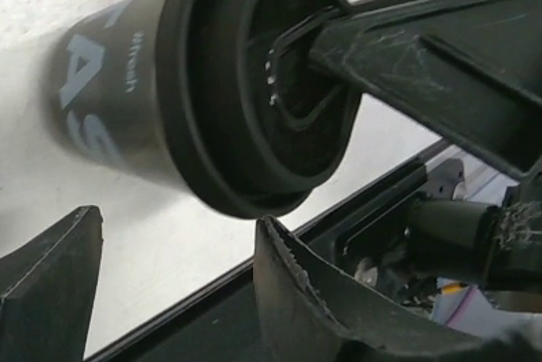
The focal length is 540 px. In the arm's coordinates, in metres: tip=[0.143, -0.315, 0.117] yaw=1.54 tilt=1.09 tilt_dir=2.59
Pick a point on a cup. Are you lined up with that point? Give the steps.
Cup: at (157, 87)
Spot straight below the gripper: (16, 199)
Gap right in the image ≈ -0.005 m (measured in the arm's xy plane; from this camera angle, the point appears right of the landing spot)
Gap up in the image ≈ 0.038 m
Image right, in the arm's axes = (cos(yaw), sin(yaw)) = (cos(1.54), sin(1.54)) = (0.031, 1.000)
Image up, in the arm's axes = (-sin(yaw), cos(yaw)) = (-1.000, 0.031)
Move = gap right × image right + gap up × image up = -0.005 × (0.031, 1.000) + 0.038 × (-1.000, 0.031) = (-0.038, -0.004) m
New position = tip + move = (0.143, -0.315) + (-0.038, -0.004) = (0.105, -0.319) m
Length of the move = √((-0.038)² + (-0.004)²) = 0.038 m
Lined up (within 0.02 m)? 0.038 ≥ 0.02, so no
